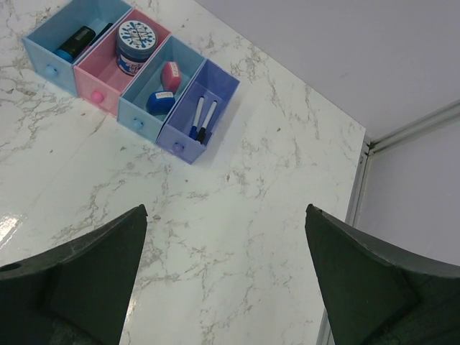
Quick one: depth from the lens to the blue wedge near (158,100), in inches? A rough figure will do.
18 in or so.
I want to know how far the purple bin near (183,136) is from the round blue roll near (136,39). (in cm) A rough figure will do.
Just about 18 cm.
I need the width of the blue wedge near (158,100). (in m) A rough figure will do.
Best guess: 0.05 m.
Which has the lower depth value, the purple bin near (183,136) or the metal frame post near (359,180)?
The purple bin, by the look of it.
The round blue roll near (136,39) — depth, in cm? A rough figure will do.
46 cm, roughly.
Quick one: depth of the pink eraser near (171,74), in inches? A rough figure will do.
Approximately 19 in.
